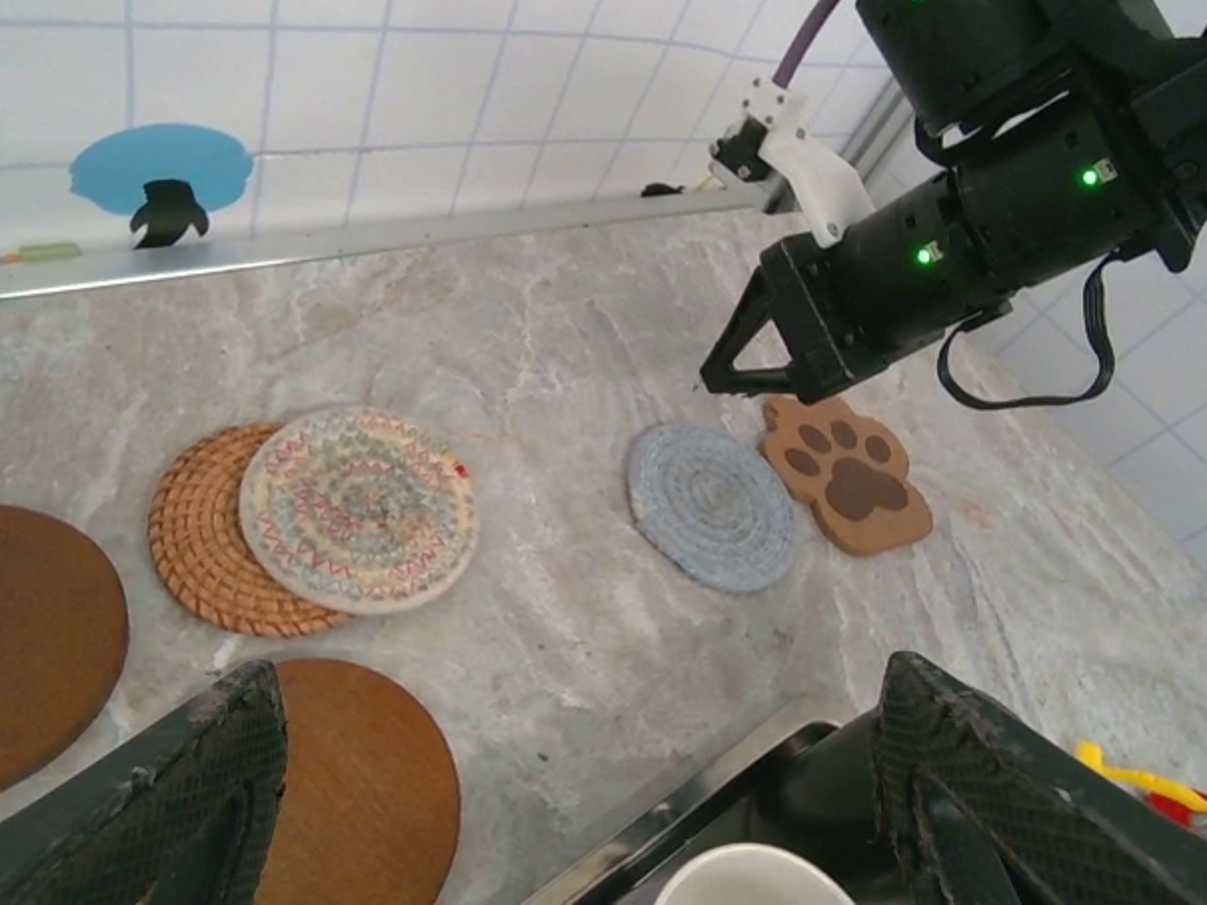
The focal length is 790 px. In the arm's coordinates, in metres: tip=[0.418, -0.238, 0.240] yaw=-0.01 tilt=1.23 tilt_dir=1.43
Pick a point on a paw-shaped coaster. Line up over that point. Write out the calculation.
Paw-shaped coaster: pixel (846, 474)
Going straight down, the gripper lands: below the image
Error right in the image ≈ 0.260 m
Error up in the image ≈ 0.265 m
Image right, in the arm's axes = (cos(yaw), sin(yaw)) = (cos(-0.01), sin(-0.01)) = (1.000, -0.010)
Image up, in the arm's axes = (-sin(yaw), cos(yaw)) = (0.010, 1.000)
Move = error right · image right + error up · image up = 0.260 · (1.000, -0.010) + 0.265 · (0.010, 1.000) = (0.263, 0.262) m
New position = tip + move = (0.418, -0.238) + (0.263, 0.262) = (0.681, 0.024) m
Distance to move = √(0.263² + 0.262²) = 0.371 m
Lined up already (within 0.02 m)? 0.371 ≥ 0.02, so no
